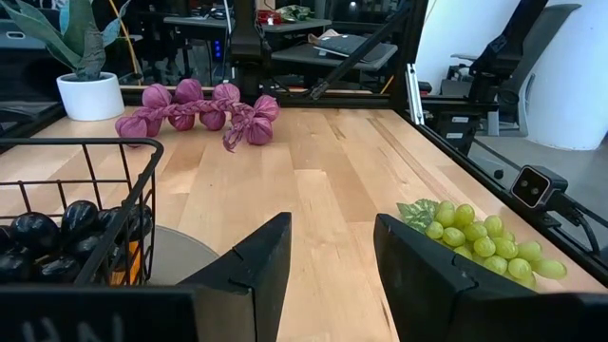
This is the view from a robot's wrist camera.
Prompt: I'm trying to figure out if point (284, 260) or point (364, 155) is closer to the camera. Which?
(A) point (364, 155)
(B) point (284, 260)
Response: B

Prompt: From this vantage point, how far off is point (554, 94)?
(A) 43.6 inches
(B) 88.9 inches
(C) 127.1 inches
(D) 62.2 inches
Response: C

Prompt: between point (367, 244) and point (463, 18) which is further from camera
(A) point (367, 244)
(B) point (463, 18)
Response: B

